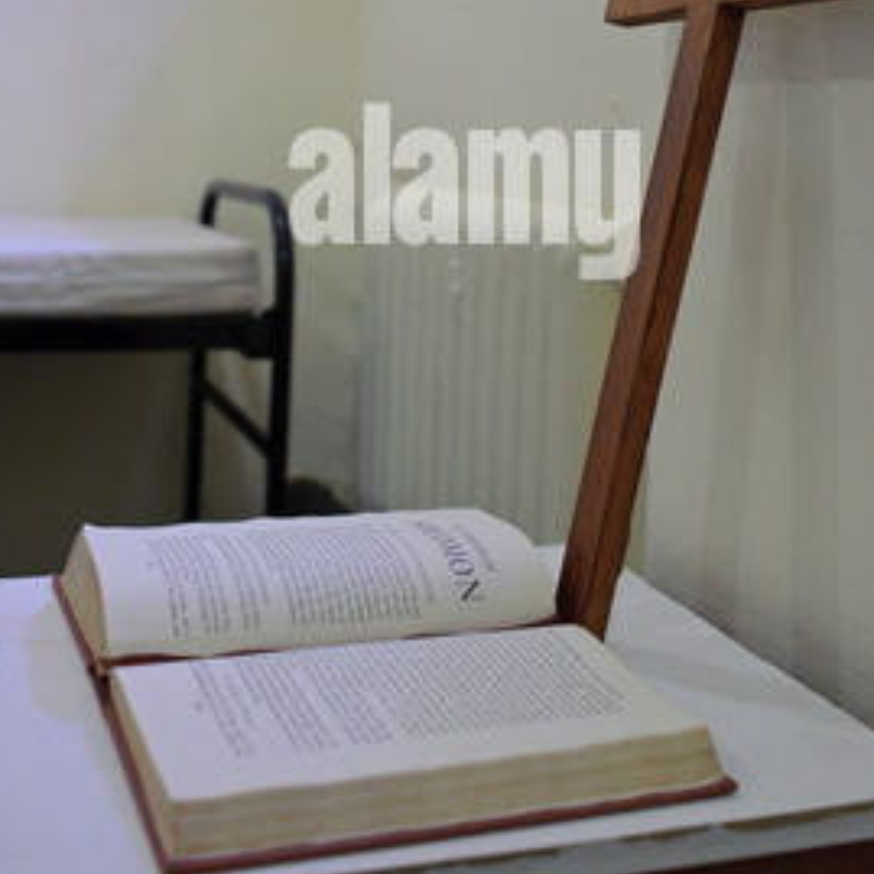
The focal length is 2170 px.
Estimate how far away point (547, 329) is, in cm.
133.2
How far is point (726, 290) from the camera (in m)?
1.00
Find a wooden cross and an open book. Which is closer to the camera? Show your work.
Wooden cross: pixel (690, 128), depth: about 93.0 cm
Open book: pixel (349, 693), depth: about 81.4 cm
Comparison: 81.4 < 93.0
Closer to the camera: open book
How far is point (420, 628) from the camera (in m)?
0.89
